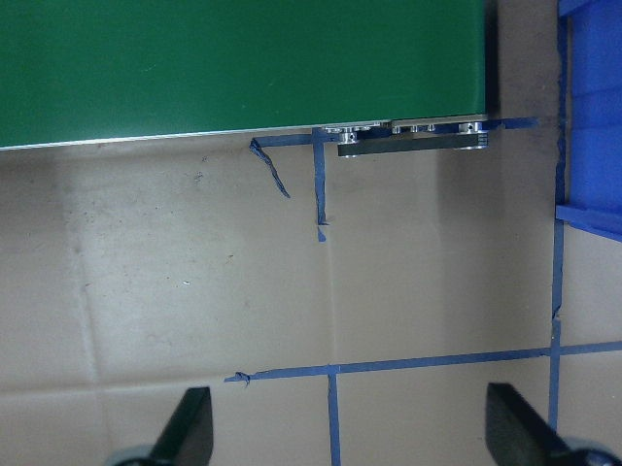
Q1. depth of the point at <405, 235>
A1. 18.1 in

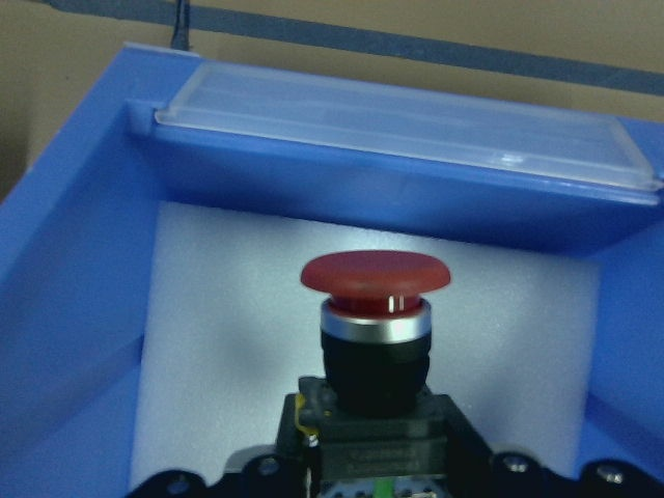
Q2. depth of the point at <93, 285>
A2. 5.6 in

